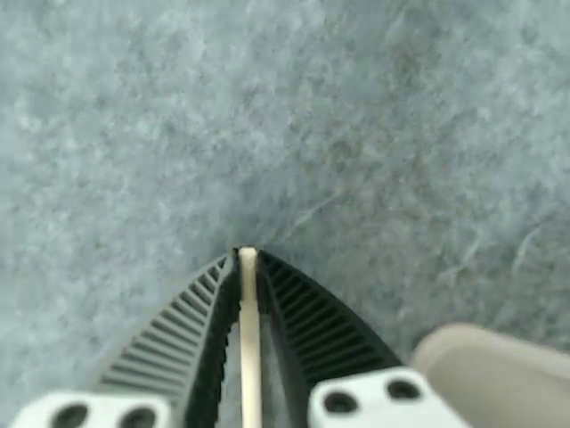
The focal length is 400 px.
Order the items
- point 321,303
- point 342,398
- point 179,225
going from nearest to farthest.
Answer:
point 342,398 < point 321,303 < point 179,225

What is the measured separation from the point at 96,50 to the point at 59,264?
2.56 inches

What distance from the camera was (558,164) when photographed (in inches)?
5.47

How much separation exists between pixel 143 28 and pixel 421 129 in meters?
0.09

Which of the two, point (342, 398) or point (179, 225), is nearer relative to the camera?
point (342, 398)

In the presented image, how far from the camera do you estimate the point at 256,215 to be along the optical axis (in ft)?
0.42

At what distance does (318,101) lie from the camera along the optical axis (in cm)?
12.9

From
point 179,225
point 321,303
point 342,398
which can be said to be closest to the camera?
point 342,398

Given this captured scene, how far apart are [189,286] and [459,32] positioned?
0.12 meters

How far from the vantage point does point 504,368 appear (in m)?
0.13

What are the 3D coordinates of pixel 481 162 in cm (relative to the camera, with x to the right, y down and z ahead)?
(6.7, -1.7, 13.6)

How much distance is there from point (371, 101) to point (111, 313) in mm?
106

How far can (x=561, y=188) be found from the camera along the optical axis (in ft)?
0.46

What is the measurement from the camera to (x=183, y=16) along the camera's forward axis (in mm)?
123

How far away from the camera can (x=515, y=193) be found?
138mm

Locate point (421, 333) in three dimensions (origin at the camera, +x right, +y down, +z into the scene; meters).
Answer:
(0.047, 0.040, 0.136)

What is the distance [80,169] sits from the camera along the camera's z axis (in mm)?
121

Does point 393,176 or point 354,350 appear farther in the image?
point 393,176

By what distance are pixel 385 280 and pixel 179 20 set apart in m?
0.10

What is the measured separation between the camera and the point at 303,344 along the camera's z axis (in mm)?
92

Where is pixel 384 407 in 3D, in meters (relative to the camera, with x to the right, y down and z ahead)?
(0.018, 0.034, 0.071)

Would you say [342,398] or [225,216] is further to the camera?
[225,216]

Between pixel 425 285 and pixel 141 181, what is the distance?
0.10m
